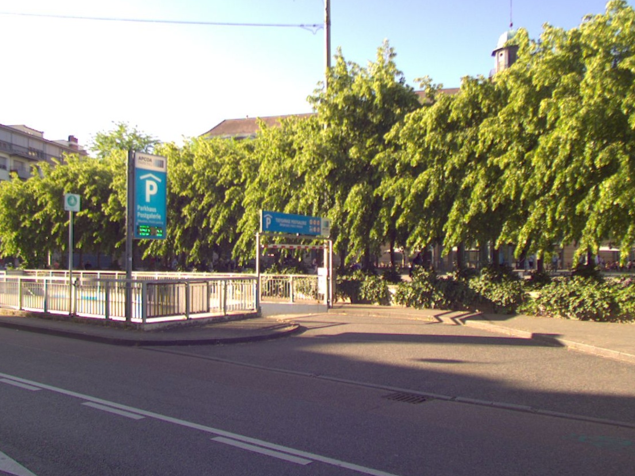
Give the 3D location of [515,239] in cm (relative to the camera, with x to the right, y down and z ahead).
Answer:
(498, 4, 1538)

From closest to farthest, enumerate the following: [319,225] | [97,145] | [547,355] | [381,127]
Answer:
[547,355] < [319,225] < [381,127] < [97,145]

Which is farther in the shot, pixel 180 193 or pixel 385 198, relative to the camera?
pixel 180 193

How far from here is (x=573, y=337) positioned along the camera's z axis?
11.8 meters

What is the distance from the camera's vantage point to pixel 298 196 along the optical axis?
2170 cm

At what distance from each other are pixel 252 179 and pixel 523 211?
40.8 ft

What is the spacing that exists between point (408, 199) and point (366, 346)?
6.95 meters

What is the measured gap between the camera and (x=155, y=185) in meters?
13.5

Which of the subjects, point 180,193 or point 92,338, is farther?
point 180,193

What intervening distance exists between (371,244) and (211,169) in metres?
11.5

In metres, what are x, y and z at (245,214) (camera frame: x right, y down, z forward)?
(-3.15, -0.99, 24.68)

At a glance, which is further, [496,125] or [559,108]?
[496,125]

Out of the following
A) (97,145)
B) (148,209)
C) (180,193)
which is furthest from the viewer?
(97,145)

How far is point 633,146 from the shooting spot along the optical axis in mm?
13198

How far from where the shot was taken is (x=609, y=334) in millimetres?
12049

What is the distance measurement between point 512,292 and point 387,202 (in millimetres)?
4469

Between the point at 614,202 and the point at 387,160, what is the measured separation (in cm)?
644

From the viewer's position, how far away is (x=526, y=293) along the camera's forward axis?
15840 mm

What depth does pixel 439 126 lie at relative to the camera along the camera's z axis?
17351mm

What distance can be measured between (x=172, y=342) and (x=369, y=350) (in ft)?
12.2

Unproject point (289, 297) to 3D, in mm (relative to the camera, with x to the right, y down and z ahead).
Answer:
(-1173, 2371, 23482)

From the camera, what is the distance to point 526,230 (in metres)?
14.5

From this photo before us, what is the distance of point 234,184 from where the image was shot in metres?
25.3
